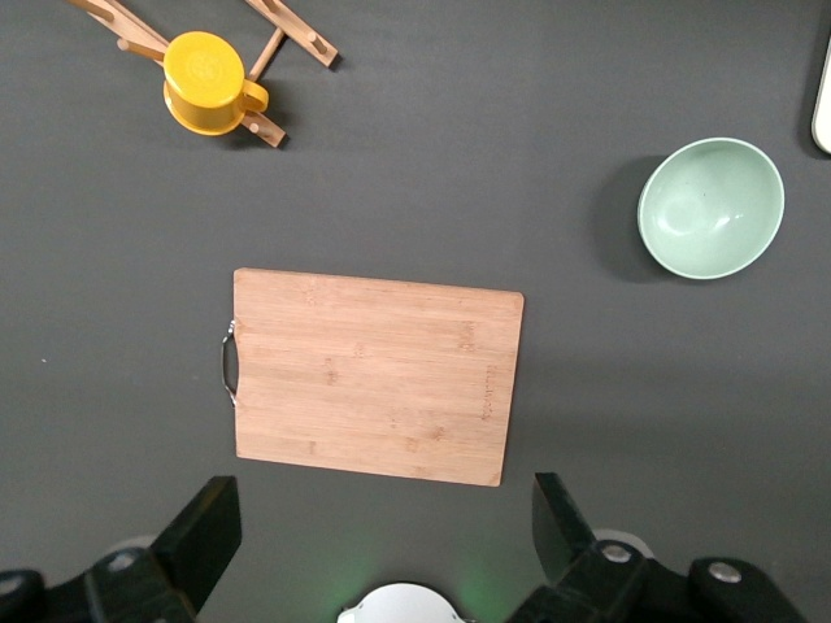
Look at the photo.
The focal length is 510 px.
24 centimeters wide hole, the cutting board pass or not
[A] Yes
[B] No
B
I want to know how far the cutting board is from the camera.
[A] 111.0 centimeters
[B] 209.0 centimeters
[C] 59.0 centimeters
C
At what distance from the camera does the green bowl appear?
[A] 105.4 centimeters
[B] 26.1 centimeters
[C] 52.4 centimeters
C
